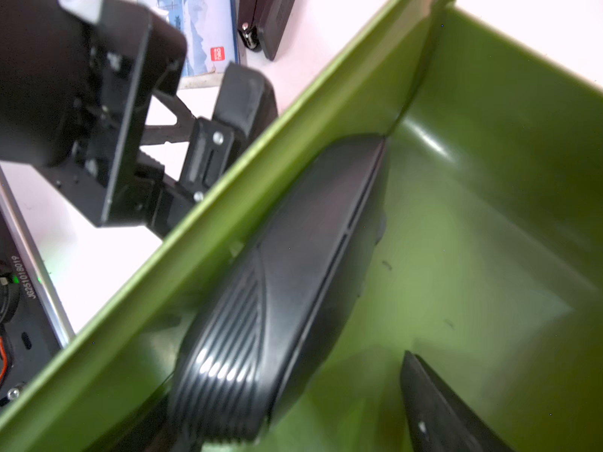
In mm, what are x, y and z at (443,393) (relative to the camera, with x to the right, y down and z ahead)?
(40, 45, 70)

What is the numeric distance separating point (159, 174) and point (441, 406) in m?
0.115

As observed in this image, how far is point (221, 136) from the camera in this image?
9.1cm

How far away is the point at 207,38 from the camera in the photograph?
266 mm

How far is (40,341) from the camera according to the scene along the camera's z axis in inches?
9.79

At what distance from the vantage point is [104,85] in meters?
0.082

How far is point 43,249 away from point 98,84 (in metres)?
0.274

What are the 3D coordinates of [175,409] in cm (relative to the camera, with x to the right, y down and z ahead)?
(-2.7, 3.7, 5.6)

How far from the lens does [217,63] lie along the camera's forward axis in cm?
26.7

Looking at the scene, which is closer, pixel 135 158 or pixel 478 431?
pixel 478 431

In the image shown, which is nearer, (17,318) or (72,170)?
(72,170)

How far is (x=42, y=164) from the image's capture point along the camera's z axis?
9.0 centimetres

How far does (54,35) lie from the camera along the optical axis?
7.7 cm

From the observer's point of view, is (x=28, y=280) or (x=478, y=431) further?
(x=28, y=280)

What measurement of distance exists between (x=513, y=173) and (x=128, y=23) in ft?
0.506

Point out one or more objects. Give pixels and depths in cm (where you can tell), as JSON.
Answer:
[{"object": "ribbed matte black oval mouse", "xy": [277, 281]}, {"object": "olive-green plastic drawer", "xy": [511, 176], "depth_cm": 11.2}]

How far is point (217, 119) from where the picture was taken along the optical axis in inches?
3.79

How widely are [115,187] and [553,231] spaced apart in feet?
0.587
